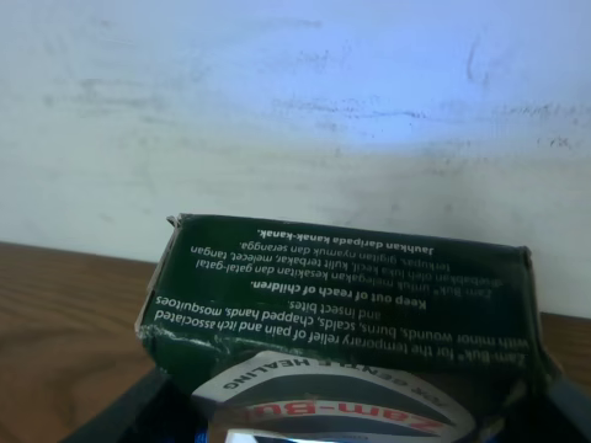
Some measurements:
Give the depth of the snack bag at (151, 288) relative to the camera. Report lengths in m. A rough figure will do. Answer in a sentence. This image doesn't seem to have a snack bag in it.
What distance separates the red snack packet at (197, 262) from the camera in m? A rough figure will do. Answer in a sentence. I can't spot any red snack packet.
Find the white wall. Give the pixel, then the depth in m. (333, 111), 0.20 m
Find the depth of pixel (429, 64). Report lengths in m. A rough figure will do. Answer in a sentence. The camera is 0.17 m from pixel (429, 64).
